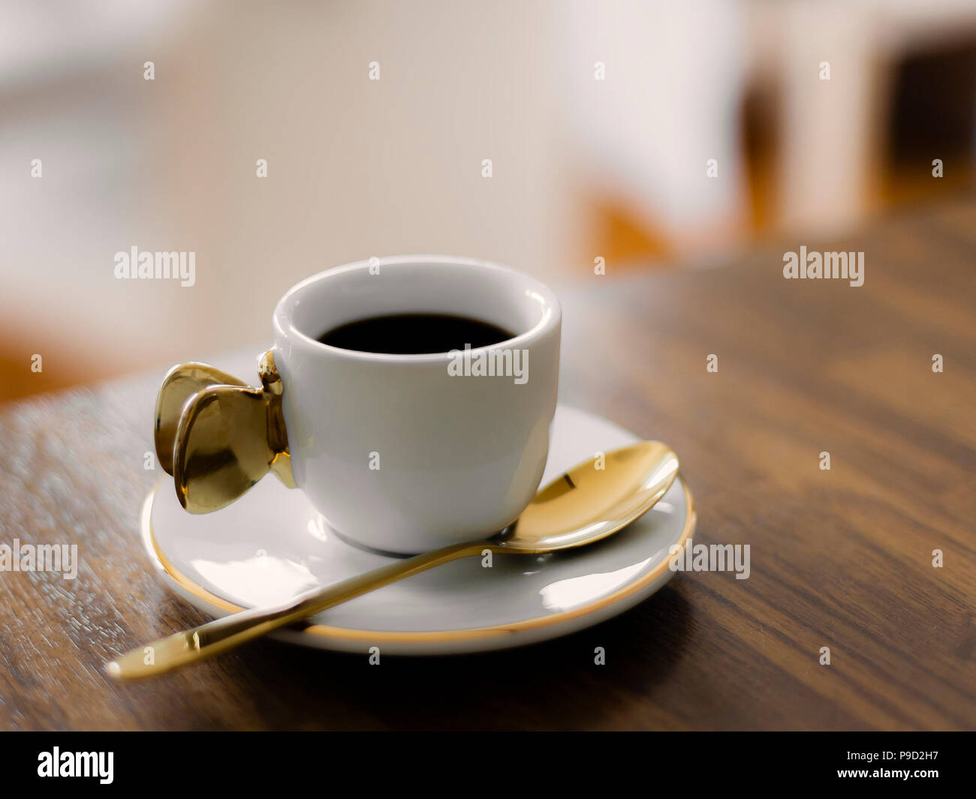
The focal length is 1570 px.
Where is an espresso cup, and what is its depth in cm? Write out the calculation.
Position in the image: (381, 408)
Endpoints: (156, 446), (557, 376)
Size in the image = √((557 − 156)² + (446 − 376)²) = 407 px
True size ≈ 9.1 cm
Depth = focal length × true size ÷ size in the image = 1570 × 9.1 ÷ 407 = 35.1 cm
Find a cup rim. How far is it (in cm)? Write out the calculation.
Position in the image: (429, 358)
Endpoints: (272, 317), (559, 305)
Size in the image = √((559 − 272)² + (317 − 305)²) = 287 px
True size ≈ 6.5 cm
Depth = focal length × true size ÷ size in the image = 1570 × 6.5 ÷ 287 = 35.6 cm
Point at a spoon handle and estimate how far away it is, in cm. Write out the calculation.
Position in the image: (272, 617)
Endpoints: (108, 672), (489, 543)
Size in the image = √((489 − 108)² + (672 − 543)²) = 402 px
True size ≈ 8.2 cm
Depth = focal length × true size ÷ size in the image = 1570 × 8.2 ÷ 402 = 32.0 cm
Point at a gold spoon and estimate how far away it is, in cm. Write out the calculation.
Position in the image: (535, 531)
Endpoints: (113, 675), (676, 468)
Size in the image = √((676 − 113)² + (675 − 468)²) = 600 px
True size ≈ 13.9 cm
Depth = focal length × true size ÷ size in the image = 1570 × 13.9 ÷ 600 = 36.4 cm
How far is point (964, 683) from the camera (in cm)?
33.4
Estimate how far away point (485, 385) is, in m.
0.342
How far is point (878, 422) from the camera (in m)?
0.445
